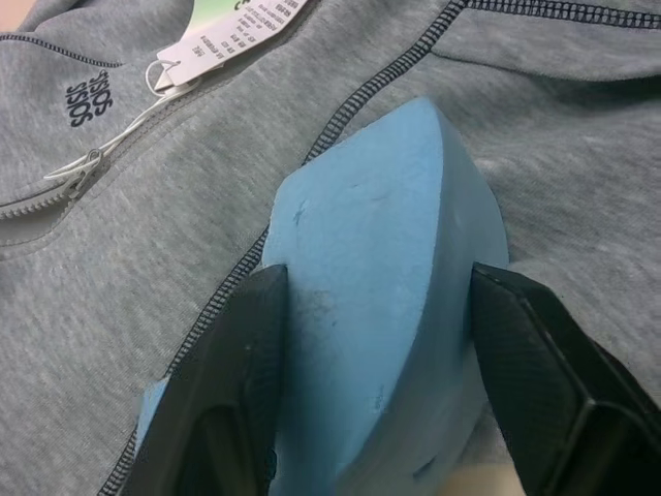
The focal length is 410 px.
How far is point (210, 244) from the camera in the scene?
0.445 ft

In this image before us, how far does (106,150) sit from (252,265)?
90 millimetres

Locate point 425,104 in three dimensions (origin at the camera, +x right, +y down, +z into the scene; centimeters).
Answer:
(2.4, -3.7, 10.4)

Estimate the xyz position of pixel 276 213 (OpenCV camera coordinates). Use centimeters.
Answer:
(-1.6, -1.0, 11.8)

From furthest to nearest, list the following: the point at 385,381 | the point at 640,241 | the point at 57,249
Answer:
the point at 57,249, the point at 640,241, the point at 385,381

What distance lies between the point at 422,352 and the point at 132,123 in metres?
0.154

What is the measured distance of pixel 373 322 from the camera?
7.7cm

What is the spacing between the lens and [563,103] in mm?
124

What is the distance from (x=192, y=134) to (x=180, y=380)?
0.373 feet

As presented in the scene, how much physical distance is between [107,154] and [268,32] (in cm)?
8.4

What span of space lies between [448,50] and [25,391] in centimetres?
18.1

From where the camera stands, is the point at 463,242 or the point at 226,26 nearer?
the point at 463,242

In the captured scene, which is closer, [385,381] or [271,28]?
[385,381]

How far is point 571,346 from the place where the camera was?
64 mm

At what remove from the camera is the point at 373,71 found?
14.6 centimetres

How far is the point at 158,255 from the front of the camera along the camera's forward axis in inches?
5.37

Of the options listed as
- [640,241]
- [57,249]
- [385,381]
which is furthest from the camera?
[57,249]

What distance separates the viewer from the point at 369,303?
0.262 feet

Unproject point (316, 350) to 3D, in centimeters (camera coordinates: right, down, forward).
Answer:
(-0.3, 2.1, 8.3)

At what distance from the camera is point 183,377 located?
64 mm

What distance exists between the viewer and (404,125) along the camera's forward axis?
0.102 metres

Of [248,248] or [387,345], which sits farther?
[248,248]

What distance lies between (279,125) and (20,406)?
0.418 feet
